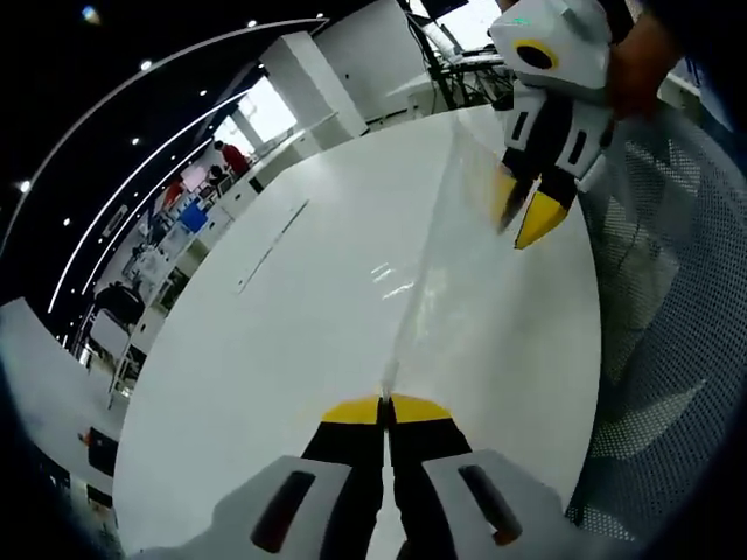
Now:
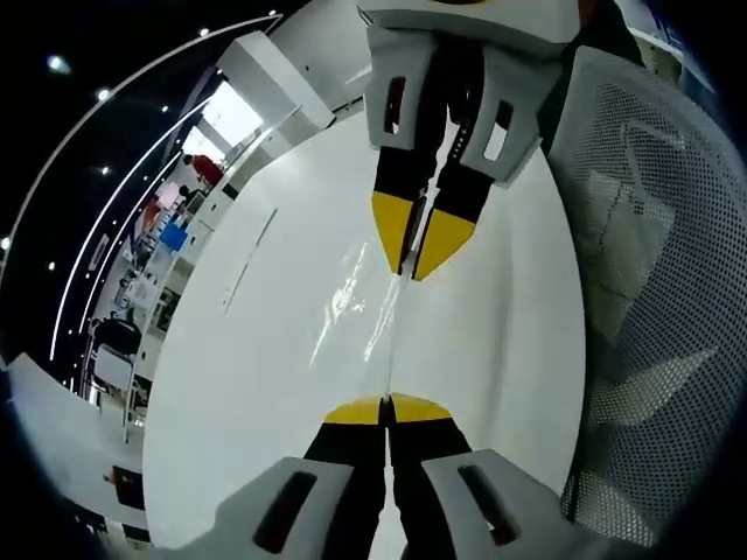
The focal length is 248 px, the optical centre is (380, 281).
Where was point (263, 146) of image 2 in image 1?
[294, 146]
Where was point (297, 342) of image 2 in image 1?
[311, 334]
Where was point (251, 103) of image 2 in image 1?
[288, 102]
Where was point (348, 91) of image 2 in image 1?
[383, 105]
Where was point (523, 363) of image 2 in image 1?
[539, 377]
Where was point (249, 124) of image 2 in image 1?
[283, 122]
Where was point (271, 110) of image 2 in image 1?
[307, 112]
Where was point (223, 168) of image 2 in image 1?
[251, 162]
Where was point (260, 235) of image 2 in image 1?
[285, 228]
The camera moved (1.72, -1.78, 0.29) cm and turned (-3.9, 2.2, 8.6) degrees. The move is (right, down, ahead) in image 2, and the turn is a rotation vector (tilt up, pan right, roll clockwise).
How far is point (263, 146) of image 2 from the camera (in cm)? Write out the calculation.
Match in image 1: (294, 146)
Lens distortion: too large to triangulate
Depth ≈ 239.8 cm
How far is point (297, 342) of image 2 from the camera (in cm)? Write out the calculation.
Match in image 1: (311, 334)
Lens distortion: small
Corrected for the turn = (311, 334) rotated by (3.9, -2.2, -8.6) degrees = (309, 327)
Parallax in y = 327 − 342 = -15 px
Pixels from centre = 327 − 281 = 46 px
Depth = (focal length × move down − pixels from centre × move ahead) ÷ parallax = (248 × (-1.78) − 46 × 0.29) ÷ (-15) = (-441.44 − 13.34) ÷ (-15) = -454.78 ÷ (-15) = 30.3 cm
